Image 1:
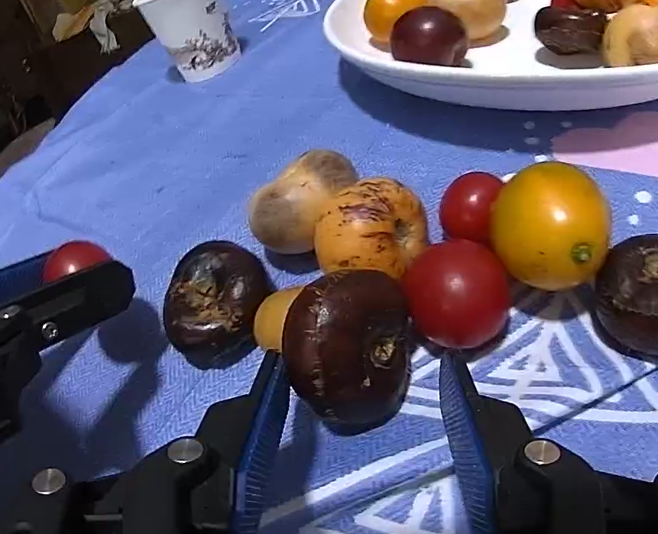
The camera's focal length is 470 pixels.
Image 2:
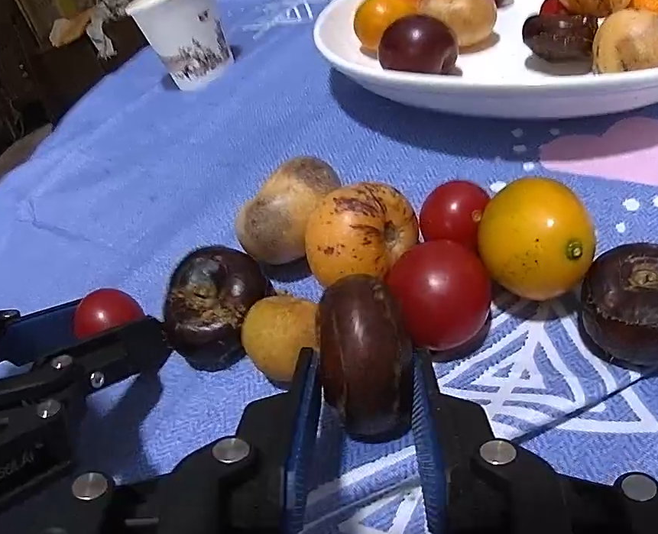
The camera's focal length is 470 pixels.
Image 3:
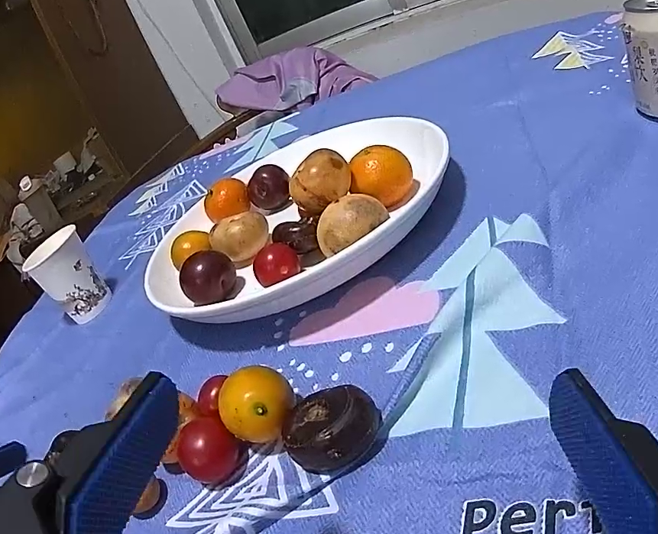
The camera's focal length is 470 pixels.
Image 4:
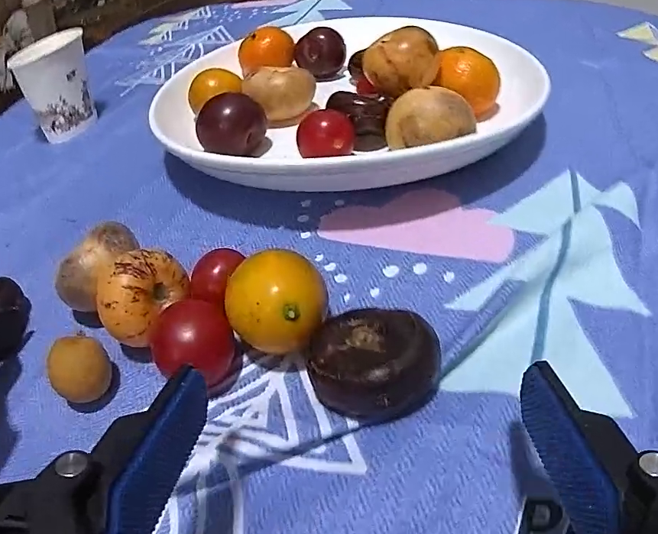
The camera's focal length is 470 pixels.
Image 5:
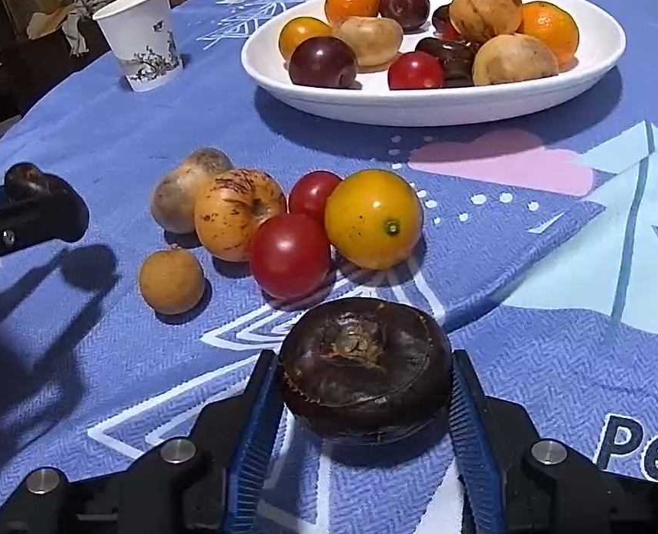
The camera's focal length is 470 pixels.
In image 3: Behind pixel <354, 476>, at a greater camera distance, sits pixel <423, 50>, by 113 cm.
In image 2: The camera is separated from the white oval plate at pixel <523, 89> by 16 cm.
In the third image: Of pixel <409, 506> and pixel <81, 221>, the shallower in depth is pixel <409, 506>.
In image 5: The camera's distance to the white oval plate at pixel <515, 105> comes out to 20 cm.
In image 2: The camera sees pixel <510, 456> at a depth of 7 cm.
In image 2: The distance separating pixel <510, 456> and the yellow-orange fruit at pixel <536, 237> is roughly 7 cm.
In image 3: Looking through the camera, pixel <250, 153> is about 63 cm away.
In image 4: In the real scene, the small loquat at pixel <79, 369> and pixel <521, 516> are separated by 16 cm, point to point.
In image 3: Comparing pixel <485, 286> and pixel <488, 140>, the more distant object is pixel <488, 140>.
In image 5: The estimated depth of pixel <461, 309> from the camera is 16 cm.
